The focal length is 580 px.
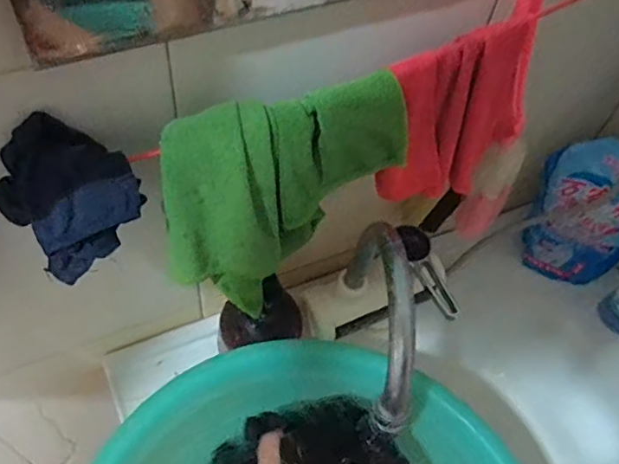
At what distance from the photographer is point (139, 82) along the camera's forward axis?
1.217 feet

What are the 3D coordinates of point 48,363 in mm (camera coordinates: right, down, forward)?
(-263, 132, 568)

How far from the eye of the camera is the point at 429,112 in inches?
16.26

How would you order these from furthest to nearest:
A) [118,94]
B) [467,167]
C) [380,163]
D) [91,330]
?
[91,330] > [467,167] > [380,163] > [118,94]

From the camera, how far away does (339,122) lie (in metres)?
0.378

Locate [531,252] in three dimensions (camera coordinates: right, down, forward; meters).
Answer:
(0.264, 0.024, 0.702)

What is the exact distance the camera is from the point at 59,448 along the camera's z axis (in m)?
0.723

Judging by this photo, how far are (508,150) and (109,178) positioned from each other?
1.112 feet

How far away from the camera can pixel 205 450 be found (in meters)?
0.511

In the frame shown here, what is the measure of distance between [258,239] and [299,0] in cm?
157.8

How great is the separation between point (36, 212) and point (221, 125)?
0.116 m

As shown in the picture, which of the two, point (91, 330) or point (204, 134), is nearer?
point (204, 134)

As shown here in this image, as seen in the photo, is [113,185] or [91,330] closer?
[113,185]

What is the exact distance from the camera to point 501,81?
42.5cm

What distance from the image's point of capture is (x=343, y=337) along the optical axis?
575 mm

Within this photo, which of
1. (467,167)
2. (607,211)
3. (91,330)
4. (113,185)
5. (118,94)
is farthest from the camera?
(607,211)

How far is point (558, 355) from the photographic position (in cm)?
69.7

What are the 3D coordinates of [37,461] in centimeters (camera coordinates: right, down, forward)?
(-35.1, 29.7, 72.7)

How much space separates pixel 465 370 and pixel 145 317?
394mm

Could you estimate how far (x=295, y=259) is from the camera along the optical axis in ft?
1.955

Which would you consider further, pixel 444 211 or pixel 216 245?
pixel 444 211

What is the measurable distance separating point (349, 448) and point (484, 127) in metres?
0.264

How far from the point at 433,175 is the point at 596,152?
256 mm
